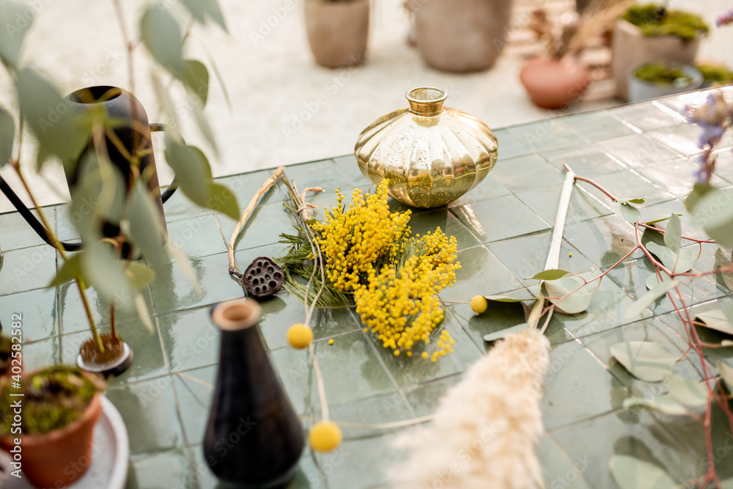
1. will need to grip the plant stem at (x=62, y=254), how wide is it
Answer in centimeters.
0.6 cm.
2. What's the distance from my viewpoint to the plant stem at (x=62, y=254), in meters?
0.761 m.
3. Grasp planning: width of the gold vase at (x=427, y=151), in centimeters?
16.9 cm.
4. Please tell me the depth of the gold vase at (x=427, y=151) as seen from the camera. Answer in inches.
38.0 in.
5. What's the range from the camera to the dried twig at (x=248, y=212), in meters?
1.002 m.
